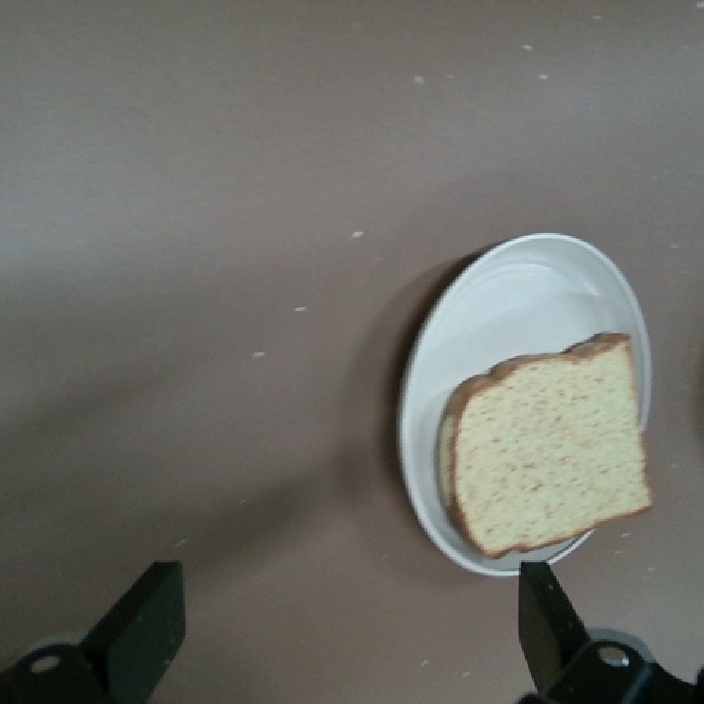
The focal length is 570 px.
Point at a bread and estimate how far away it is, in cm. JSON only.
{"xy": [546, 446], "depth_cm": 32.9}
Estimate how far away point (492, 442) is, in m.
0.31
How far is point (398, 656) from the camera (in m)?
0.33
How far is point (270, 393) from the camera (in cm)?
26.7
